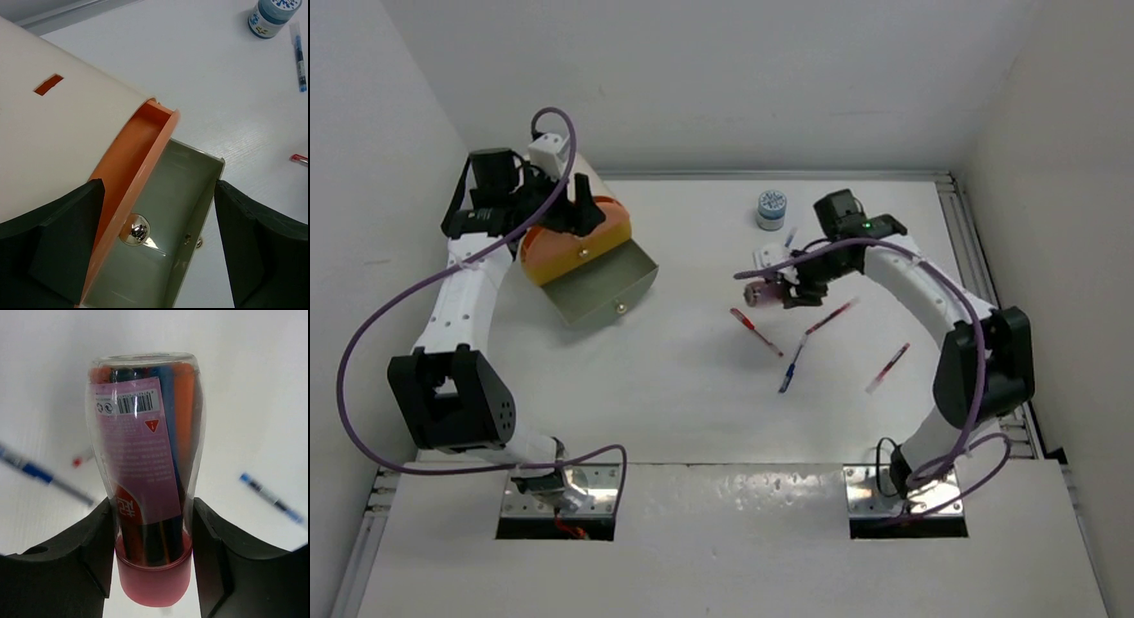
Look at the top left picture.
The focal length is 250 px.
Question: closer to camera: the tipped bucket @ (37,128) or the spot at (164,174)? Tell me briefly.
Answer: The tipped bucket @ (37,128).

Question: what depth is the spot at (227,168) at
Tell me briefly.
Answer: Estimated at 0.409 m.

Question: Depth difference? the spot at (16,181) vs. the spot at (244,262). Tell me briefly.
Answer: 0.057 m more distance.

